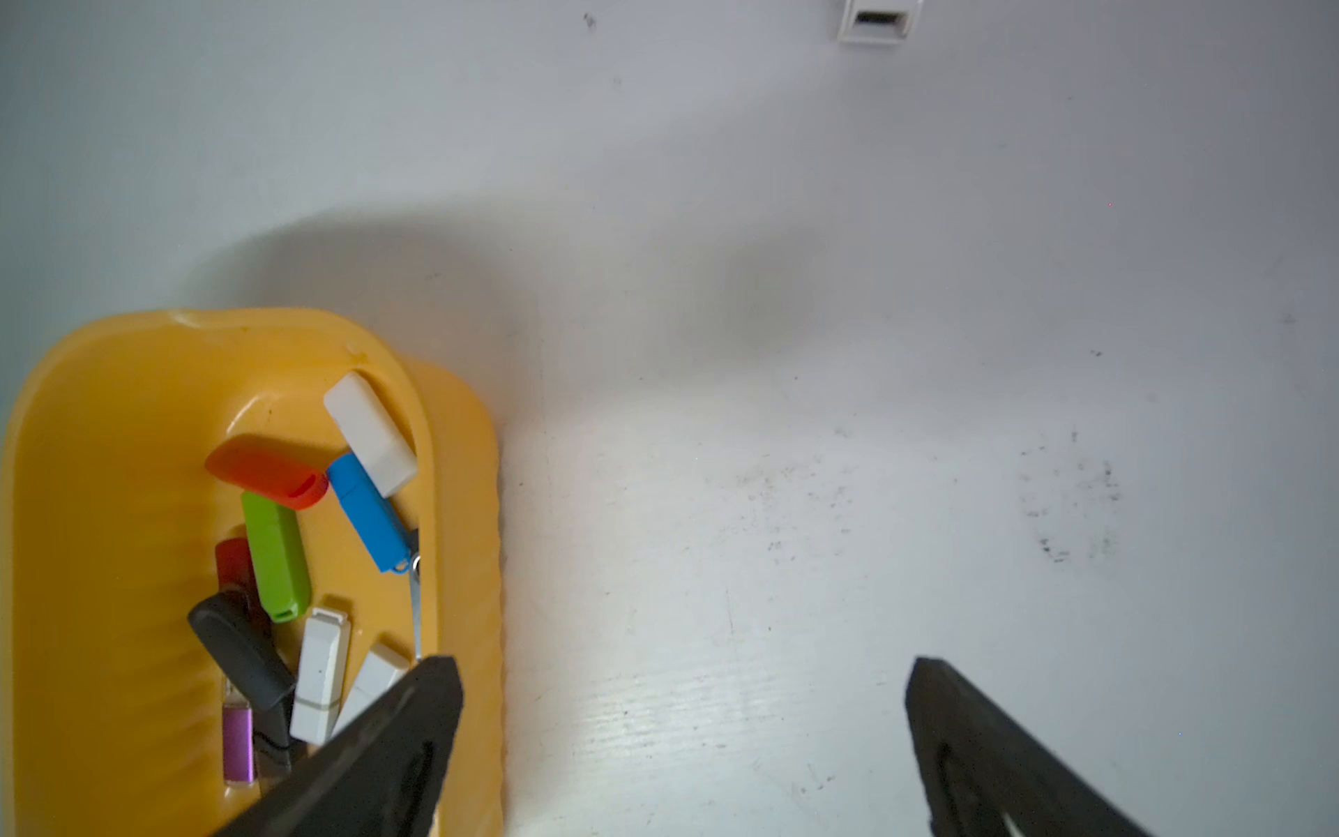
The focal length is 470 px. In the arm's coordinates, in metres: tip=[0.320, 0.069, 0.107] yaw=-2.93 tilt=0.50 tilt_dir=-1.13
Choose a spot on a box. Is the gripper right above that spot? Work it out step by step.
Box: at (464, 508)
Going straight down, the gripper lands at: (701, 553)
Offset right in the picture: about -0.080 m
Offset up in the picture: about 0.022 m
Picture right, in the arm's axes = (cos(yaw), sin(yaw)) = (cos(-2.93), sin(-2.93)) = (-0.978, -0.210)
Picture up, in the arm's axes = (-sin(yaw), cos(yaw)) = (0.210, -0.978)
Move = offset right * picture right + offset up * picture up = -0.080 * (-0.978, -0.210) + 0.022 * (0.210, -0.978) = (0.083, -0.005) m
New position = tip + move = (0.320, 0.069) + (0.083, -0.005) = (0.403, 0.064) m
Distance to move = sqrt(0.083^2 + (-0.005)^2) = 0.083 m
Lined up (within 0.02 m)? 0.083 >= 0.02, so no
